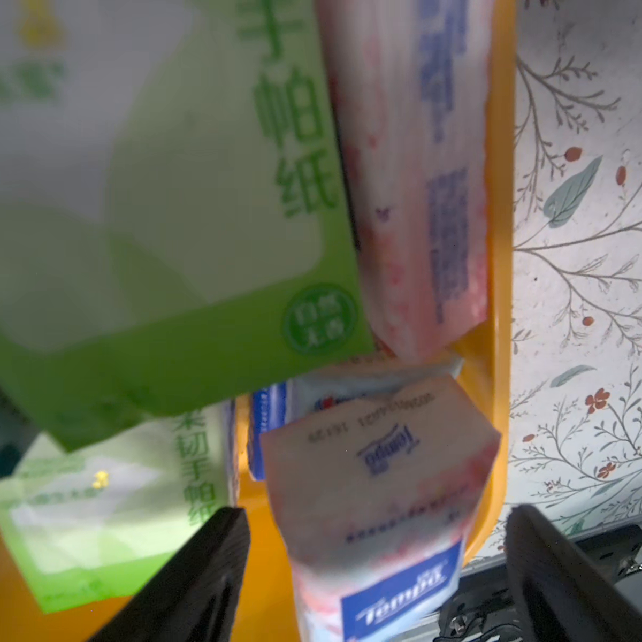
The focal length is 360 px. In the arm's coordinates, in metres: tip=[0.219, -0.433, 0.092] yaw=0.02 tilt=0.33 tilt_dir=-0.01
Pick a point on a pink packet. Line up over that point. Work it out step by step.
Pink packet: at (380, 471)
Going straight down, the gripper lands at: (371, 524)
Gap right in the picture: about 0.000 m
Gap up in the picture: about 0.027 m
Picture right, in the arm's axes = (cos(yaw), sin(yaw)) = (cos(0.02), sin(0.02)) = (1.000, 0.020)
Picture up, in the arm's axes = (-sin(yaw), cos(yaw)) = (-0.020, 1.000)
Move = gap right * picture right + gap up * picture up = 0.000 * (1.000, 0.020) + 0.027 * (-0.020, 1.000) = (-0.001, 0.027) m
Goal = tip + move = (0.219, -0.433) + (-0.001, 0.027) = (0.218, -0.406) m
Distance to move = sqrt((-0.001)^2 + 0.027^2) = 0.027 m
Lined up already (within 0.02 m)? 0.027 >= 0.02, so no
